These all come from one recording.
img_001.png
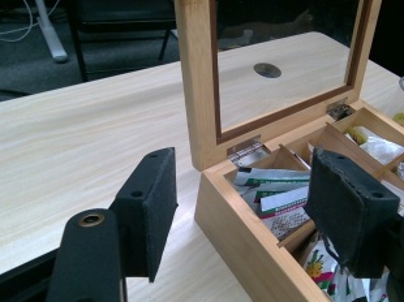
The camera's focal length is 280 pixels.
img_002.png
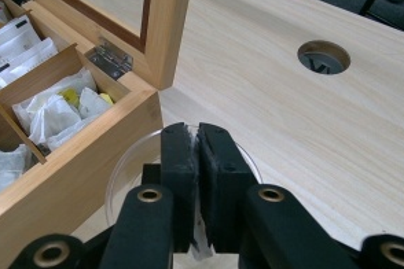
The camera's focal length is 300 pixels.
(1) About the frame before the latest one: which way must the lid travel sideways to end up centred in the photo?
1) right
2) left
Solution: 2)
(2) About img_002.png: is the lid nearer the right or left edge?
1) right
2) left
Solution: 2)
